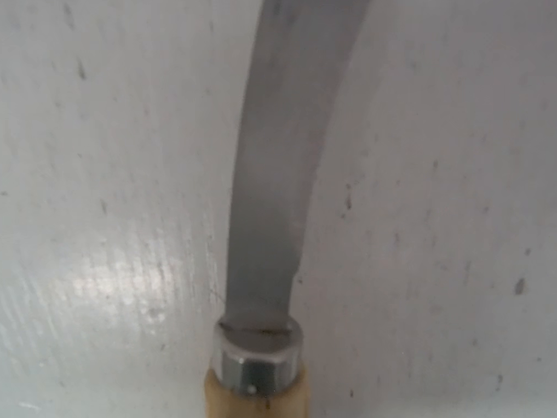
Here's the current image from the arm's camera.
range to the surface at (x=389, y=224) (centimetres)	8
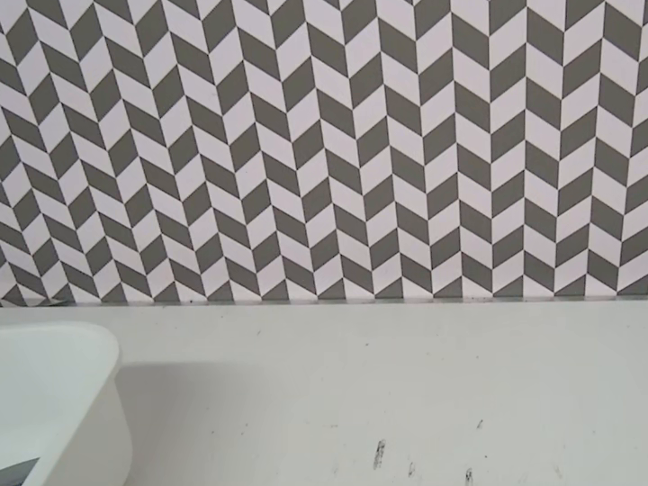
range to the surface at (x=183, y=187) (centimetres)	51
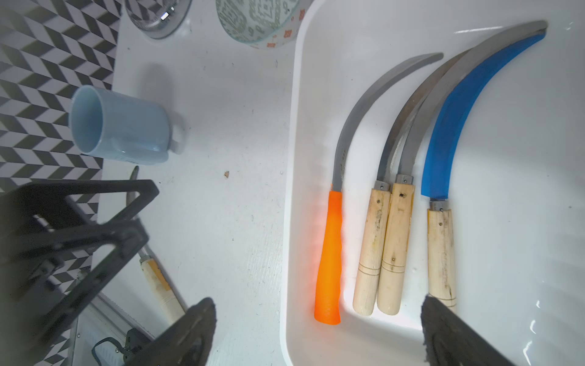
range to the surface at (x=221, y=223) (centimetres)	32
